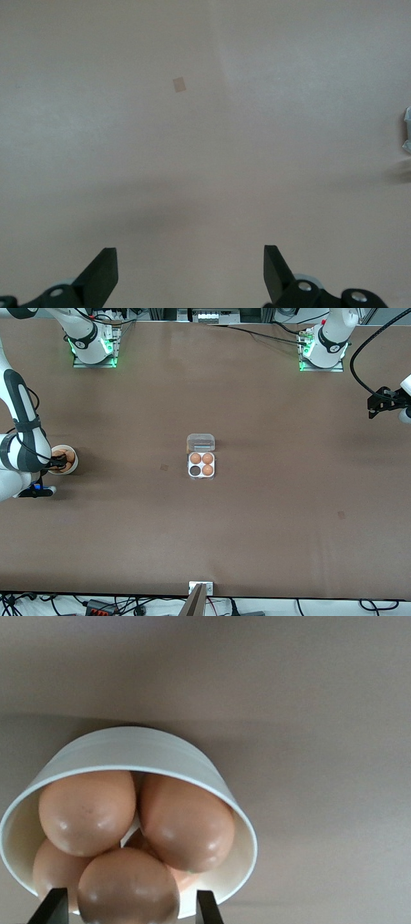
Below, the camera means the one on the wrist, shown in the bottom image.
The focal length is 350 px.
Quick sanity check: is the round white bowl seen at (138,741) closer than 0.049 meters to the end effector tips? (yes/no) no
